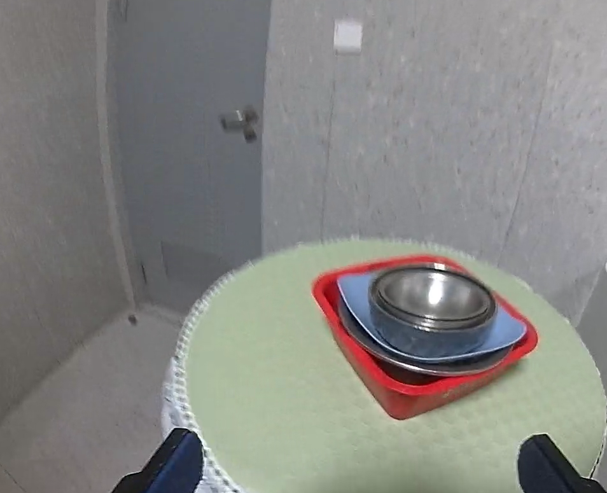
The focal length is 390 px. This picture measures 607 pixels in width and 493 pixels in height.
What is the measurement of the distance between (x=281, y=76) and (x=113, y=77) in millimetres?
882

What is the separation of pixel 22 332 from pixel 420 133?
173.4cm

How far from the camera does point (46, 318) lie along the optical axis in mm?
1535

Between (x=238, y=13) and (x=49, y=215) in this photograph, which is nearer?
(x=238, y=13)

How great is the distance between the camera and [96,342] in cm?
174.1

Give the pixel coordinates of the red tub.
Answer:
(421, 398)

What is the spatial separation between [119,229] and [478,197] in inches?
62.00

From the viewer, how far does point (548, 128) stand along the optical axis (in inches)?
32.19

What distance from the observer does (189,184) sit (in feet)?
4.84

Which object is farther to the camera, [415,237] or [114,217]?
[114,217]

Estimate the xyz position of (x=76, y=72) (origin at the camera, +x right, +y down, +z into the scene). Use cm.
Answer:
(-99.0, -78.4, 138.2)

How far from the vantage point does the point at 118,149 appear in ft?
5.33

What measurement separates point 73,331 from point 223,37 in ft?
4.82

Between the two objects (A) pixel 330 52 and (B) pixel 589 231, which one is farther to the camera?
(A) pixel 330 52

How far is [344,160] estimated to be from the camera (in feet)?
3.69

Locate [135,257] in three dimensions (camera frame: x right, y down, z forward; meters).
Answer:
(-0.838, 0.029, 1.847)

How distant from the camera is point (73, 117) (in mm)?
1452

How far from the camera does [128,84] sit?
57.35 inches
